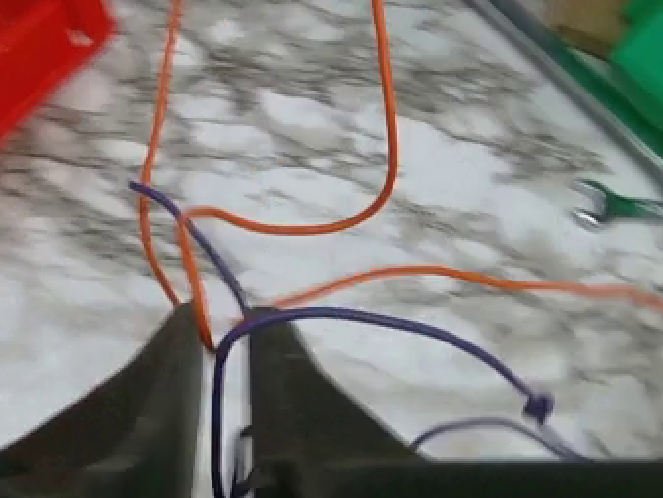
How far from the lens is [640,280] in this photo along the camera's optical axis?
378 mm

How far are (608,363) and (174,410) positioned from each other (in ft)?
0.974

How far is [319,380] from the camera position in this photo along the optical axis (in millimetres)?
104

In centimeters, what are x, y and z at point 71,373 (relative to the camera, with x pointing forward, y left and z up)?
(25.1, 8.7, -4.1)

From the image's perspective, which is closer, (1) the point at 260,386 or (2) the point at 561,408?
(1) the point at 260,386

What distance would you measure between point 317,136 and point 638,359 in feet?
0.586

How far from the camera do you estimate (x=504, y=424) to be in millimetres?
320

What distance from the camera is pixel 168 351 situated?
0.114 meters

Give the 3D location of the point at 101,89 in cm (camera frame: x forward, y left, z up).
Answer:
(28.7, 8.8, 6.1)

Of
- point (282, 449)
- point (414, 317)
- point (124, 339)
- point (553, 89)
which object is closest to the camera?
point (282, 449)

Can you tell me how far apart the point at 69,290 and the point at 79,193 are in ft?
0.118

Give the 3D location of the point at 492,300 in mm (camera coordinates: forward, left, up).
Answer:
(337, -68, -22)

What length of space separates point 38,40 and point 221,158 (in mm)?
87

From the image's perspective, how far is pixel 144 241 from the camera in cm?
27.6

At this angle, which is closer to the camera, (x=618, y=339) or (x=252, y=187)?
(x=252, y=187)

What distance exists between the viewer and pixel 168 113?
0.296 metres

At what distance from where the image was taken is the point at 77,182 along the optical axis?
0.272 m

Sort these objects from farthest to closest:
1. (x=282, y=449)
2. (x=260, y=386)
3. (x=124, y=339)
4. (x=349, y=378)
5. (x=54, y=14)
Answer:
(x=349, y=378), (x=124, y=339), (x=54, y=14), (x=260, y=386), (x=282, y=449)

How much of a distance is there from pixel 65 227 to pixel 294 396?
0.629 ft

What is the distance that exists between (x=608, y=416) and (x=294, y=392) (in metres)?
0.281

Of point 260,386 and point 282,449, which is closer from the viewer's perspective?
point 282,449

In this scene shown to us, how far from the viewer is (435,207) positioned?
0.339 meters

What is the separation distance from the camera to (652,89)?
0.370 metres
